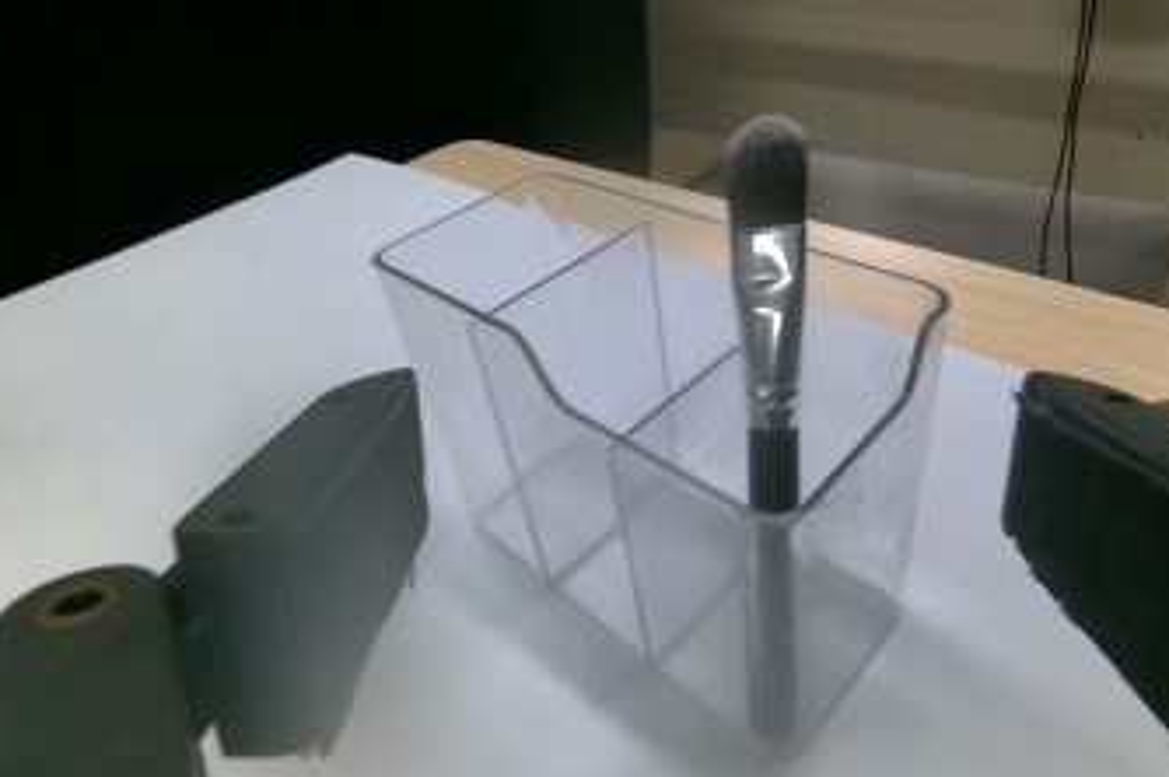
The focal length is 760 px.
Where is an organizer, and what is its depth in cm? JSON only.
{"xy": [561, 299], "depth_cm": 18.8}
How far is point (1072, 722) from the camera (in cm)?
17.7
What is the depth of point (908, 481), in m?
0.165
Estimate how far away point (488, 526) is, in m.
0.239
